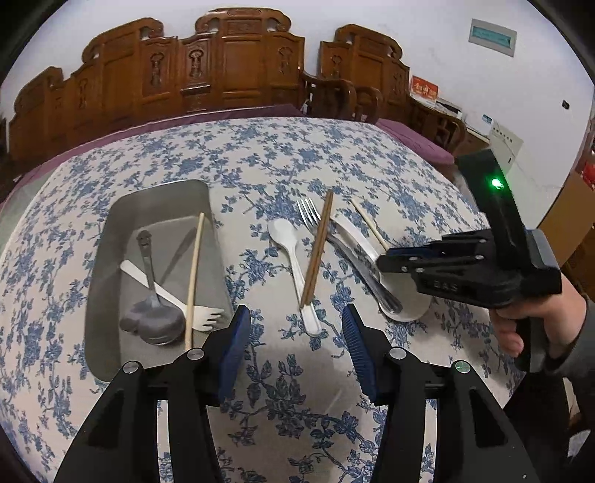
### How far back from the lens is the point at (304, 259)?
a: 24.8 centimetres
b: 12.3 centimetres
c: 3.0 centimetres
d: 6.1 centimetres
a: 24.8 centimetres

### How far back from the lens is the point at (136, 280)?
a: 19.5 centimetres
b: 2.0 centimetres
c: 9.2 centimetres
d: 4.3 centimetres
a: 19.5 centimetres

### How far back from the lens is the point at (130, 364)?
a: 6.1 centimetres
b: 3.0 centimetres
a: 6.1 centimetres

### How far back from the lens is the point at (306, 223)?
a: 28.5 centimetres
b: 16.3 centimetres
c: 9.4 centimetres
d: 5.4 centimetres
a: 28.5 centimetres

